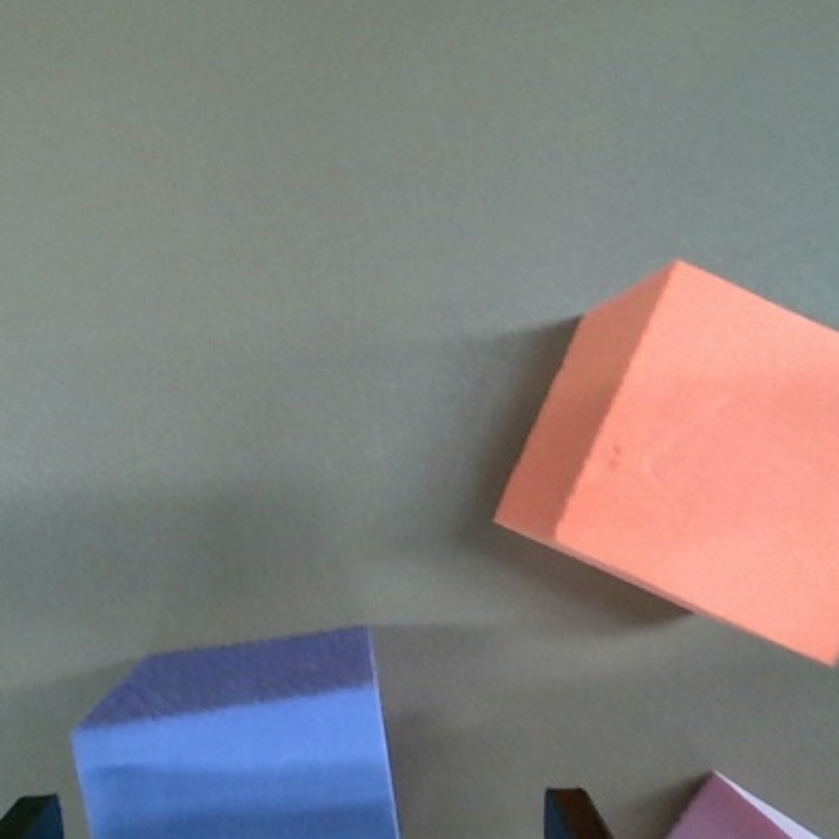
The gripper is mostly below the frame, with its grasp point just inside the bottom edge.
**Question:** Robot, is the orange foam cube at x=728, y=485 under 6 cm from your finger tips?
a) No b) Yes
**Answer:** a

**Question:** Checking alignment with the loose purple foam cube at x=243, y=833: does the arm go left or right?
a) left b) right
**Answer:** a

